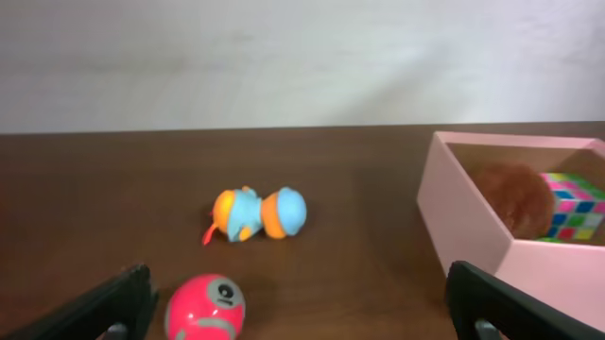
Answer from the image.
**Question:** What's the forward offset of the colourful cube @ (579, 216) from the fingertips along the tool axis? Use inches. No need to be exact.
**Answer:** 8

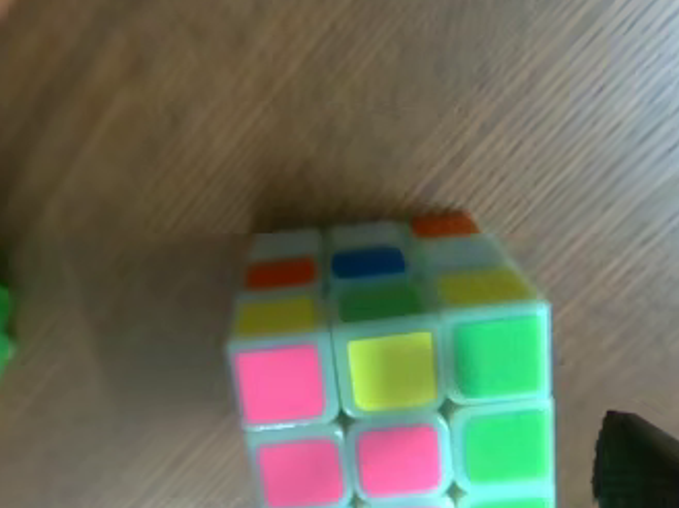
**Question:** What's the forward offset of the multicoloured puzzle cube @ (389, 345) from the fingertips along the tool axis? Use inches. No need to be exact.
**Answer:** 1

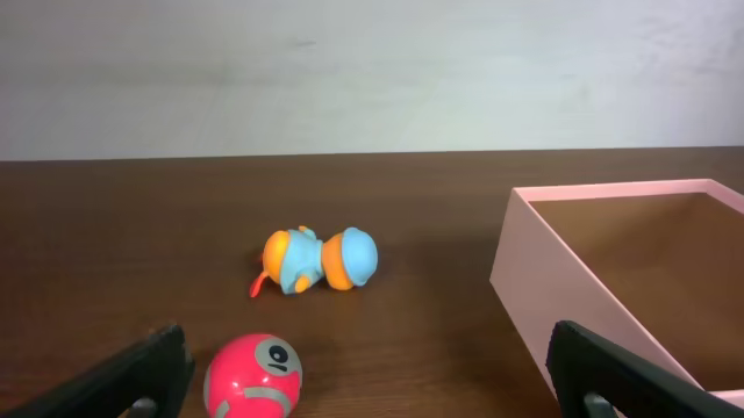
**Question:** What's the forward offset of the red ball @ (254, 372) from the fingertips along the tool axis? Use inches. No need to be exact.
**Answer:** 3

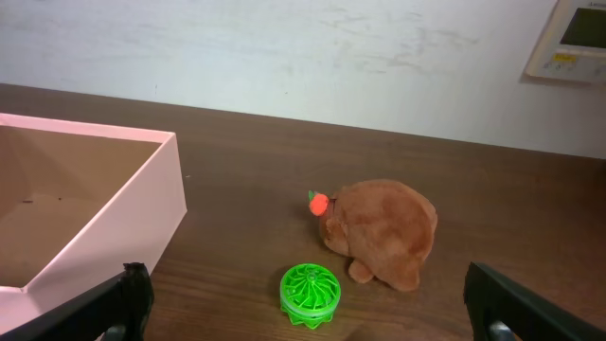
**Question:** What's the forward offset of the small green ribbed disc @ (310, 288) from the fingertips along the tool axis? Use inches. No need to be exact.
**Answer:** 5

